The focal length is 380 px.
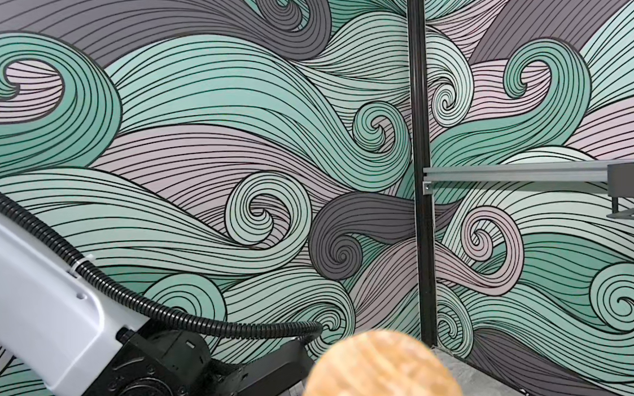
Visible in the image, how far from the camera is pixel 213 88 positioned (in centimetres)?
71.9

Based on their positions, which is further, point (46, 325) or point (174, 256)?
point (174, 256)

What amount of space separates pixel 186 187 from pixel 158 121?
0.362ft

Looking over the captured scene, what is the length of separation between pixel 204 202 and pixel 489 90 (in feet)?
1.916

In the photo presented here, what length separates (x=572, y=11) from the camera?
1.845ft

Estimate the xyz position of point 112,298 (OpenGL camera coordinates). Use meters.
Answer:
(-0.141, -0.066, -0.299)

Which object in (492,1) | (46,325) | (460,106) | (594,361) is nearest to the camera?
(46,325)

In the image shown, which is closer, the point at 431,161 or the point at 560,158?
the point at 560,158

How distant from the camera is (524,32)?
2.115ft

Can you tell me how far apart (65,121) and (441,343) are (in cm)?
86.8

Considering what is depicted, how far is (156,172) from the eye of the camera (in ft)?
2.249

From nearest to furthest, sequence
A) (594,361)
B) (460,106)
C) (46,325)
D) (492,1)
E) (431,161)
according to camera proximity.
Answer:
(46,325) → (594,361) → (492,1) → (460,106) → (431,161)

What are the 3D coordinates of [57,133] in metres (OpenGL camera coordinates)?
(-0.372, 0.088, -0.632)

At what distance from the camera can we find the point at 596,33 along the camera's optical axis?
53.2 centimetres

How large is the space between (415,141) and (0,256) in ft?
2.578

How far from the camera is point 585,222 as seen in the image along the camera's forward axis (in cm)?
57.5

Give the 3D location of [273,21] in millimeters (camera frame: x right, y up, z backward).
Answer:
(-77, 320, -760)

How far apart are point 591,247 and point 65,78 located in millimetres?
862

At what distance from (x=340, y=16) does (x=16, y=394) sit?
80.4 cm

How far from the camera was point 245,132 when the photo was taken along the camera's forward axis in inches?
29.37

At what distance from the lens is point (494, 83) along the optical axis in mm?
711

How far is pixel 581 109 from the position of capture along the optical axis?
0.562 m

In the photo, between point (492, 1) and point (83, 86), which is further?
point (492, 1)
